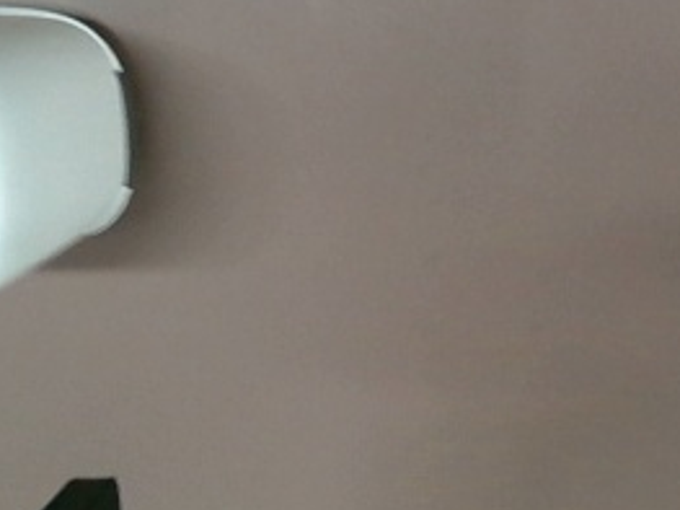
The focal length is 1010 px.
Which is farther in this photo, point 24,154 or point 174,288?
point 174,288

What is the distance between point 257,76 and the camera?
594 mm

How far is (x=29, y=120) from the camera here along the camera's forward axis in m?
0.500

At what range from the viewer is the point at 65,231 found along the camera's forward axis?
1.813ft

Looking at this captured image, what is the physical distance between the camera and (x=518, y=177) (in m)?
0.586

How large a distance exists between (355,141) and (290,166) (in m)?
0.042

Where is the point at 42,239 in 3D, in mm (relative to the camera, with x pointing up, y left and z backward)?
(9, 147, -527)

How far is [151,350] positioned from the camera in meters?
0.659

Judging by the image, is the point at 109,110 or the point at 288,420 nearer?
the point at 109,110

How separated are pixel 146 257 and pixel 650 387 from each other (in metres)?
0.321

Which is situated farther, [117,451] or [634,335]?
[117,451]

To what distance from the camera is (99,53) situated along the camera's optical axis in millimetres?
581

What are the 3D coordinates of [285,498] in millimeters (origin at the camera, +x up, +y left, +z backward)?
(-155, 33, -674)

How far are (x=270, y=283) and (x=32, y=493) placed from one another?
221 millimetres

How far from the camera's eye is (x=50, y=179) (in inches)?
20.43

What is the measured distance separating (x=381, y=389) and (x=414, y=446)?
4.4 centimetres

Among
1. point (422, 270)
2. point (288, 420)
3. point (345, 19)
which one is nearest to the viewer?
point (345, 19)

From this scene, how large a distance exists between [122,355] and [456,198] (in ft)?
0.772

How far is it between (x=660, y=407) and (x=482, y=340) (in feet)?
0.391

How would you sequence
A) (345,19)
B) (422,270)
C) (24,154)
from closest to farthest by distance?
(24,154) → (345,19) → (422,270)

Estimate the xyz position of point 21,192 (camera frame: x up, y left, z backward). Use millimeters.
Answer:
(30, 148, -494)

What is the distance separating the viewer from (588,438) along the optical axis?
24.69 inches

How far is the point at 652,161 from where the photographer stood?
1.867ft
